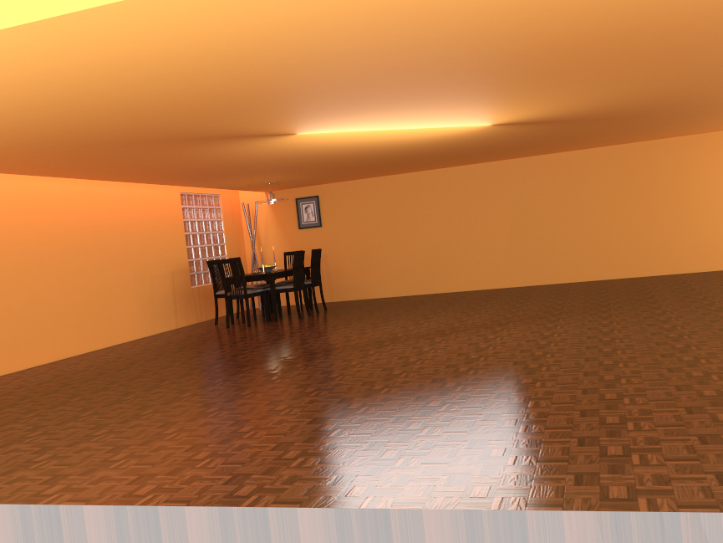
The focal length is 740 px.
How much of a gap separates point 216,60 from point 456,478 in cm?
209

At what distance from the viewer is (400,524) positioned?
7.55 ft

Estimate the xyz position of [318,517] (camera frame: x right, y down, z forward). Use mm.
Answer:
(-138, 795, 2385)

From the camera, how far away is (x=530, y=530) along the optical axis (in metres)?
2.18

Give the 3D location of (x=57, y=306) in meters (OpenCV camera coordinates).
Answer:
(-2.98, 0.34, 7.25)

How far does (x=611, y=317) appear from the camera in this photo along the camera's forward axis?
20.0 feet

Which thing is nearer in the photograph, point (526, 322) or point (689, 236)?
point (526, 322)

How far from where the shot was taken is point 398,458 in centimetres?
283

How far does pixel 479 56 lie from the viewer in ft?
12.5

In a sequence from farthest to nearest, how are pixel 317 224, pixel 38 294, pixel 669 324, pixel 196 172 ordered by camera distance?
pixel 317 224
pixel 196 172
pixel 38 294
pixel 669 324

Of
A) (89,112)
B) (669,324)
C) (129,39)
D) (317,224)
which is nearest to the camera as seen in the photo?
(129,39)

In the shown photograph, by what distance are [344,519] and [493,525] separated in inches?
18.6

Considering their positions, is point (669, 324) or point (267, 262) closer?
point (669, 324)

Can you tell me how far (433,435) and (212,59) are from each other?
1.91 metres

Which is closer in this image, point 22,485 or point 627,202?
point 22,485

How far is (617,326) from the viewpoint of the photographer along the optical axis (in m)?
5.56

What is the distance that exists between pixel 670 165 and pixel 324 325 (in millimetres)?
4947

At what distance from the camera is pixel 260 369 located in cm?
533

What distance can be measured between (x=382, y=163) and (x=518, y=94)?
372 cm

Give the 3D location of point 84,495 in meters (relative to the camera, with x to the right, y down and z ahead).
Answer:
(-1.04, 0.84, 2.77)

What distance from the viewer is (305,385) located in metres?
4.53

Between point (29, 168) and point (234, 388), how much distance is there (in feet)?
9.31

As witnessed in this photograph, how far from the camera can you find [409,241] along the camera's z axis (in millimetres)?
10438
